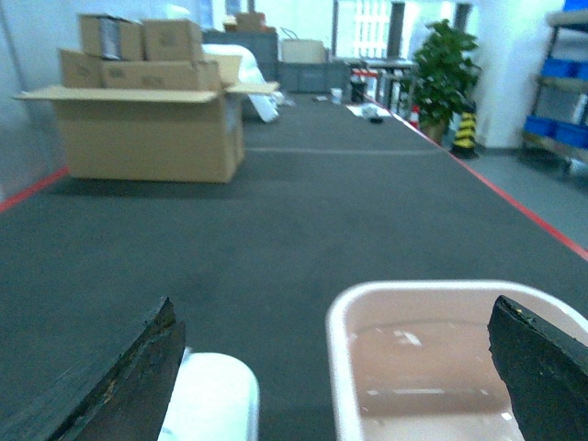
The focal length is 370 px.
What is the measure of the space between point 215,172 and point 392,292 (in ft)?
2.546

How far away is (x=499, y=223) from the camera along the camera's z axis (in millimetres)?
851

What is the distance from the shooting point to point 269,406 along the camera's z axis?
41.7 cm

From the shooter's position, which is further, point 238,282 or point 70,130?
point 70,130

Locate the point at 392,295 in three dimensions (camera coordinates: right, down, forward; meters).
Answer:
(0.091, 0.066, 0.363)

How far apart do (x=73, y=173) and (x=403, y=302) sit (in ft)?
3.409

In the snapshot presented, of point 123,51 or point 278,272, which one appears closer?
point 278,272

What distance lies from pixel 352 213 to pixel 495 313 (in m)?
0.795

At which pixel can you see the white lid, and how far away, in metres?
(216, 395), 0.411 metres

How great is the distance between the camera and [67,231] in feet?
2.549

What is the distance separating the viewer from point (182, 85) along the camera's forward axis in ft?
3.106

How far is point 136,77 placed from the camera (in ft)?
3.117

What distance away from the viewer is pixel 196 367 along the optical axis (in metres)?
0.444

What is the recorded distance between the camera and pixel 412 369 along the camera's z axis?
15.55 inches

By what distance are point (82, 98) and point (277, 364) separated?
30.07 inches

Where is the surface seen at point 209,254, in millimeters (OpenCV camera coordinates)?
(-174, 49, 710)

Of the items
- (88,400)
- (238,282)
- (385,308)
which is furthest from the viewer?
(238,282)

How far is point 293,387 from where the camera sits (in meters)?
0.439
